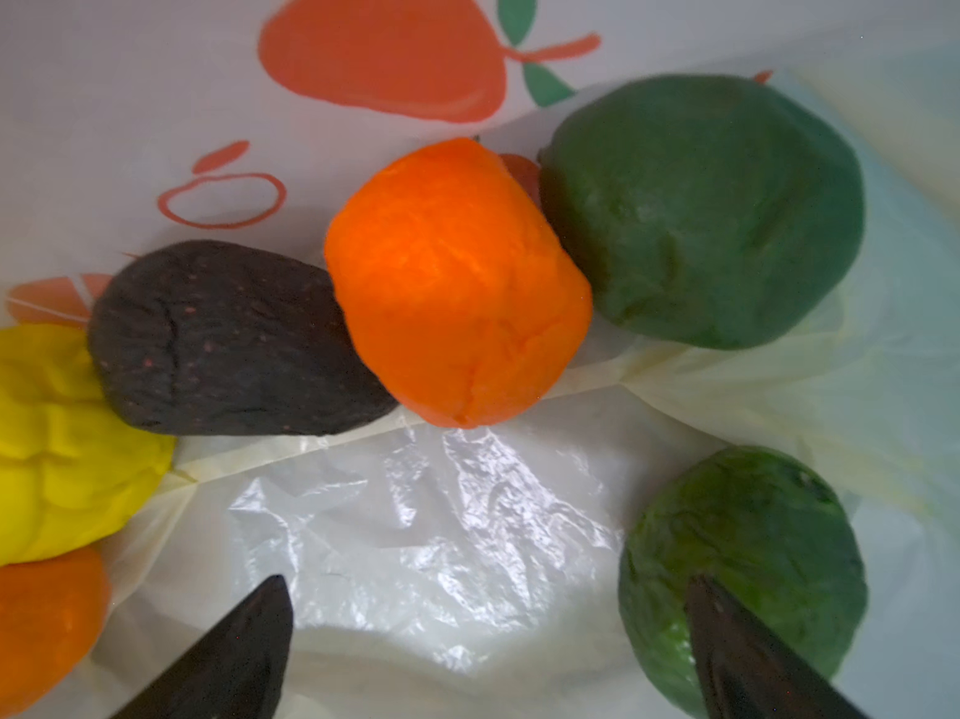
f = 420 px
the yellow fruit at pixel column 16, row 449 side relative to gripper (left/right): left
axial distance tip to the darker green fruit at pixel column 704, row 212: 1.4 inches
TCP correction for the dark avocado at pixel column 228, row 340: left 2.8 inches / up 1.6 inches
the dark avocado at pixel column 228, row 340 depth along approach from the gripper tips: 1.6 inches
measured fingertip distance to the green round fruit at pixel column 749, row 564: 2.9 inches
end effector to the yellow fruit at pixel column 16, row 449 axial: 1.1 inches
